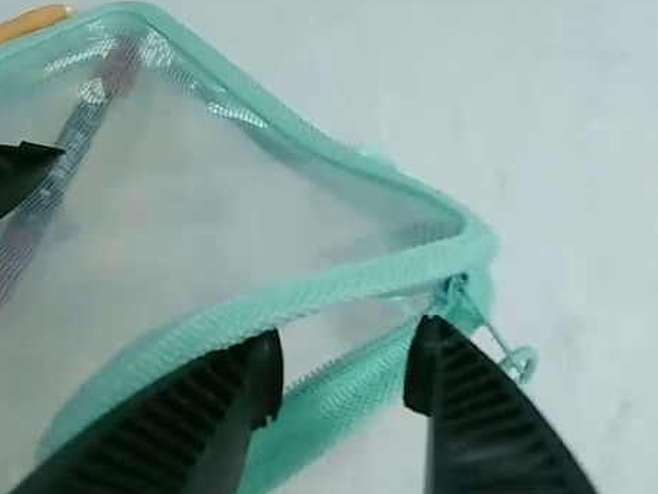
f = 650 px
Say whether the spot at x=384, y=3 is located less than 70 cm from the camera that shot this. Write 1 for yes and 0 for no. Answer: 1
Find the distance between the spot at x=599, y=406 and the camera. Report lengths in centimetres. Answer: 26.6 cm
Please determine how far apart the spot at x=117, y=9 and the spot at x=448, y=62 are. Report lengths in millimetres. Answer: 155 mm
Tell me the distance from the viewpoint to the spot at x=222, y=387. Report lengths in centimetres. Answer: 11.2 cm
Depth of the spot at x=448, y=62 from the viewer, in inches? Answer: 12.6 in
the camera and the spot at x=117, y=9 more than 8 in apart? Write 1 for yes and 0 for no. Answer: 1
